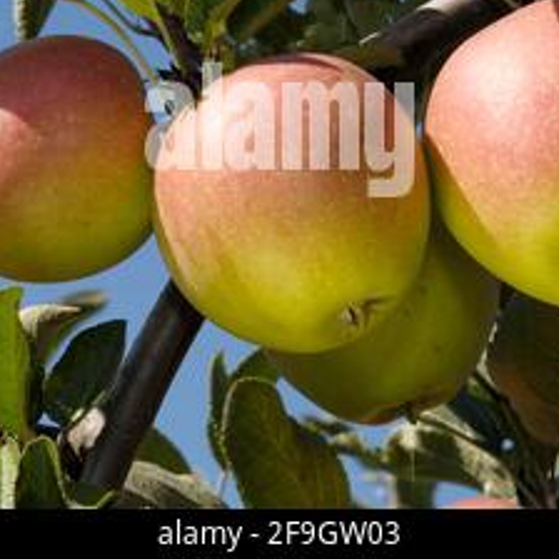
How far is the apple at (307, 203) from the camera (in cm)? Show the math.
Edge pixels: (296, 54), (294, 353)
Actual size ≈ 7.6 cm
Size in the image = sqrt((296 - 294)^2 + (353 - 54)^2) = 299 px
Focal length ≈ 3410 px
Depth = focal length * actual size / size in the image = 3410 * 7.6 / 299 = 86.7 cm
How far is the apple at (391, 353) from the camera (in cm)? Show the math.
Edge pixels: (322, 410), (488, 274)
Actual size ≈ 5.8 cm
Size in the image = sqrt((488 - 322)^2 + (410 - 274)^2) = 215 px
Depth = focal length * actual size / size in the image = 3410 * 5.8 / 215 = 92.0 cm
